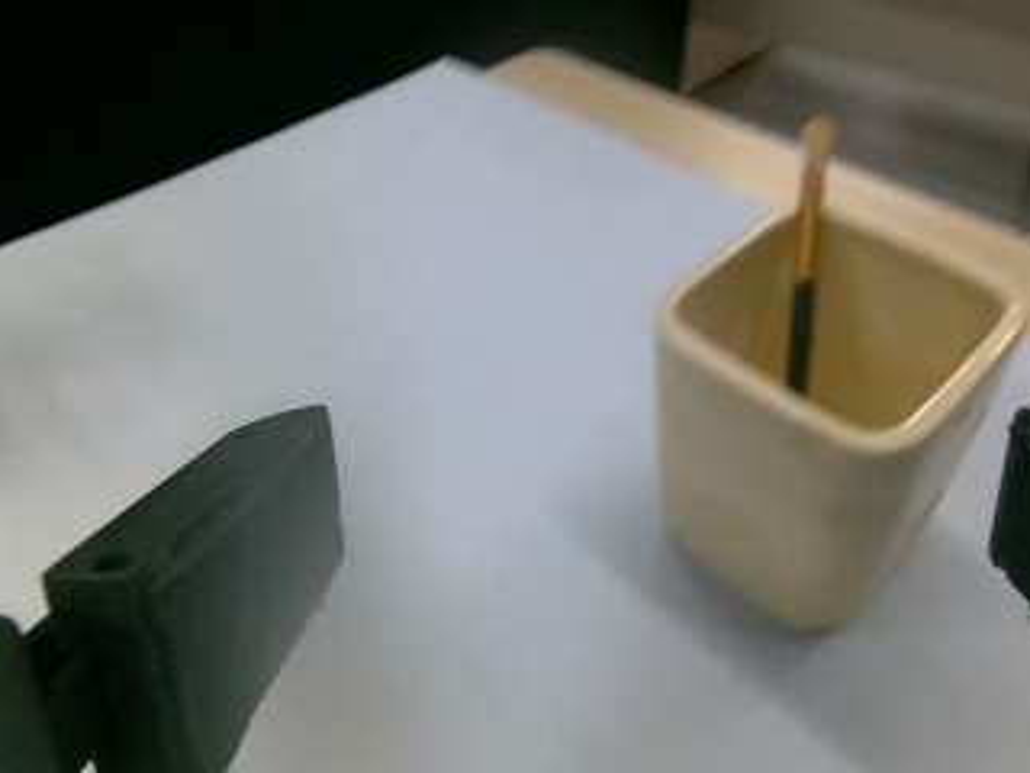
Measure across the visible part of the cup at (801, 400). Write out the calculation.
True span ≈ 12.8 cm
Edge pixels: (717, 570), (885, 233)
Span in pixels = √((885 - 717)² + (570 - 233)²) = 377 px
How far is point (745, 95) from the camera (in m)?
1.891
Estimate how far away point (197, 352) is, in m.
0.368
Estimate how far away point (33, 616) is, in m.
0.271
